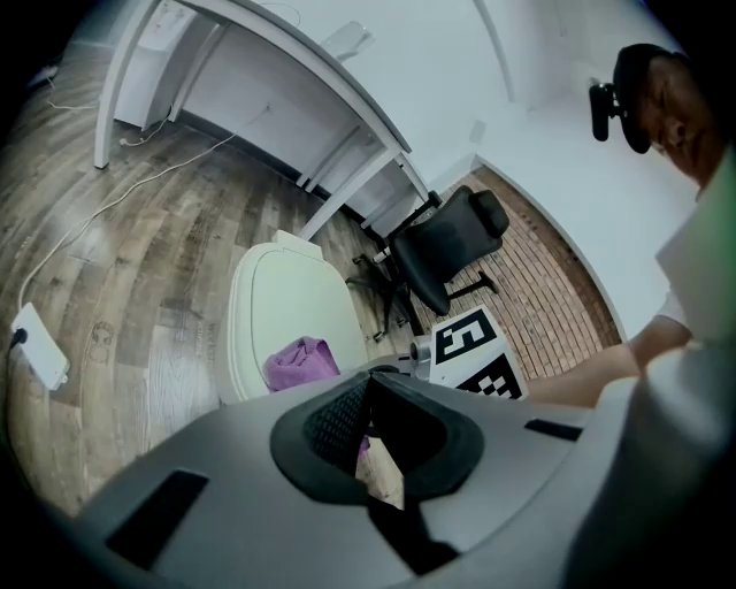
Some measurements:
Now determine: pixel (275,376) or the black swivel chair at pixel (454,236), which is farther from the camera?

black swivel chair at pixel (454,236)

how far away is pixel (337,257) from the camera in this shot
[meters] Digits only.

1.184

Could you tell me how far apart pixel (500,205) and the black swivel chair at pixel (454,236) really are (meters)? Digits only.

0.409

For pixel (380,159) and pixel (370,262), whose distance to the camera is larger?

pixel (370,262)

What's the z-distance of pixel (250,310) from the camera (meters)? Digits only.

0.184

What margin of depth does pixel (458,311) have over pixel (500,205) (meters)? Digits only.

0.311

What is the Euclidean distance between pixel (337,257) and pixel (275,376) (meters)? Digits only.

1.078

